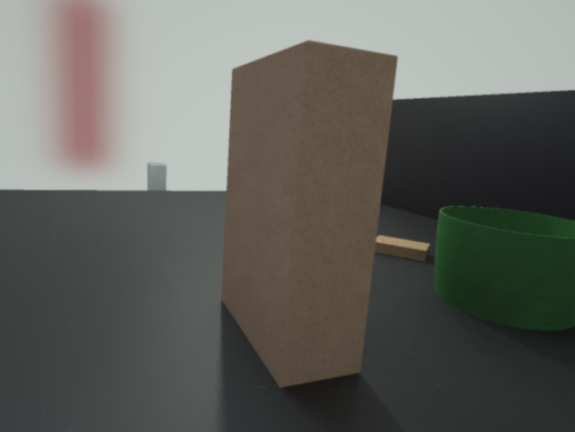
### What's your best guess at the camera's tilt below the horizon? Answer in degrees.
11

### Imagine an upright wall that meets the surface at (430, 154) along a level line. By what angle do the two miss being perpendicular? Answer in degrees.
90

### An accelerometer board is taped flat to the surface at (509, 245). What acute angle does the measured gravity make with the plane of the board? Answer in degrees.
1

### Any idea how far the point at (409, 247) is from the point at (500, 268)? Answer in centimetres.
24.1

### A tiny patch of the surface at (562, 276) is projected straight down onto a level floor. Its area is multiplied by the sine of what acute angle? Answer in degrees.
4

